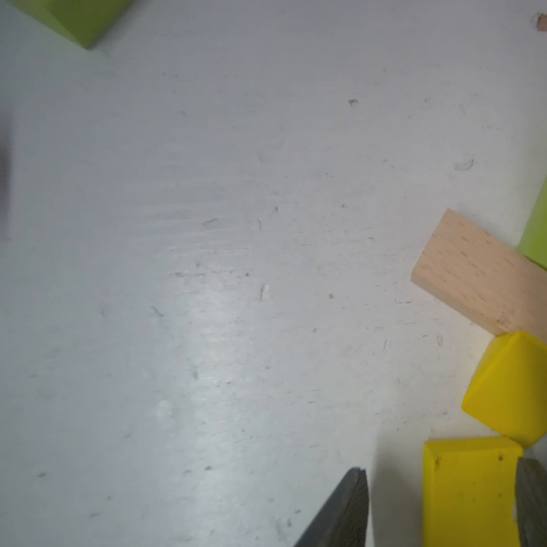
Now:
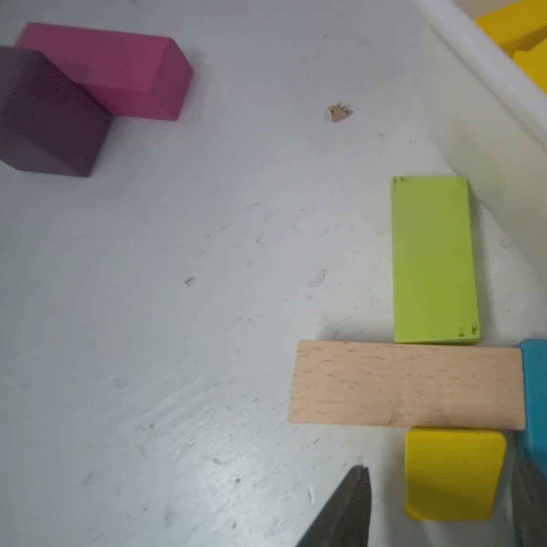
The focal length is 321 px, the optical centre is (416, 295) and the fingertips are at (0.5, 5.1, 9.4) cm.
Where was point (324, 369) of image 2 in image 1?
[459, 245]
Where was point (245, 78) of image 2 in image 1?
out of view
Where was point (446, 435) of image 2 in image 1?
out of view
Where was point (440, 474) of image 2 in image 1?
[520, 384]
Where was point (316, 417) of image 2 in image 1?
[436, 281]
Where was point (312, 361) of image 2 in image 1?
[452, 231]
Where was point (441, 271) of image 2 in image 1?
out of view
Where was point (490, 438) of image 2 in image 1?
out of view
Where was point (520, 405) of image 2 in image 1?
out of view
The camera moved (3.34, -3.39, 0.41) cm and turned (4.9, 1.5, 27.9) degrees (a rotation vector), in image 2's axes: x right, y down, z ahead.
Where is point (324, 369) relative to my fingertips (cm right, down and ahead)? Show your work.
Match in image 1: (459, 245)
Lens distortion: small
Corrected for the turn = (459, 245) rotated by (-4.9, -1.5, -27.9) degrees = (429, 260)
Shift in y = 260 - 369 = -109 px
Pixels from centre = 260 - 295 = -35 px
Depth = (focal length · move down - pixels from centre · move ahead) / shift = (321 · (-3.39) - (-35) · 0.41) / (-109) = (-1088.19 - (-14.35)) / (-109) = -1073.84 / (-109) = 9.9 cm
Right of the camera = (x - centre x) · depth / focal length = (324 - 416) · 9.9 / 321 = -2.8 cm
Down from the camera = (y - centre y) · depth / focal length = (369 - 295) · 9.9 / 321 = 2.3 cm
From the fingertips = (right, down, depth) - fingertips = (-2.8, 2.3, 9.9) - (0.5, 5.1, 9.4) = (-3.3, -2.8, 0.5) cm
Is that point where the fingertips would close? no
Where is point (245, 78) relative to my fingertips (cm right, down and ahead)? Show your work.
Match in image 1: out of view, so can't triangulate
Depth ≈ 15.1 cm
Right of the camera ≈ -8.1 cm
Down from the camera ≈ -9.5 cm
From the fingertips = (right, down, depth) - fingertips = (-8.1, -9.5, 15.1) - (0.5, 5.1, 9.4) = (-8.6, -14.6, 5.7) cm
Is that point where the fingertips would close? no
